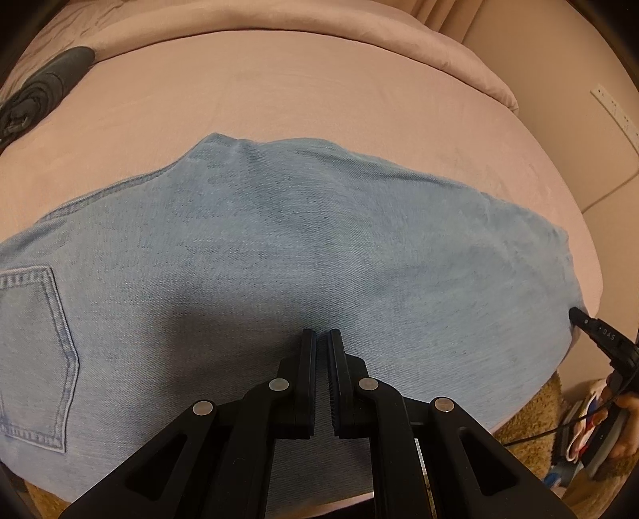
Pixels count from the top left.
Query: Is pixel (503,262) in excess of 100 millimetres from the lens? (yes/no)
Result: yes
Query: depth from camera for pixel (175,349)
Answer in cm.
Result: 11.3 centimetres
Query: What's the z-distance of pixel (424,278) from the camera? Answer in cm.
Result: 16.2 centimetres
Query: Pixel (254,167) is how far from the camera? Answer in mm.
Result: 155 millimetres
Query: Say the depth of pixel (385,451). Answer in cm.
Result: 4.9 centimetres
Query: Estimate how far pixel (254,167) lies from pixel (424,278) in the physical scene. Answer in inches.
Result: 5.5 inches
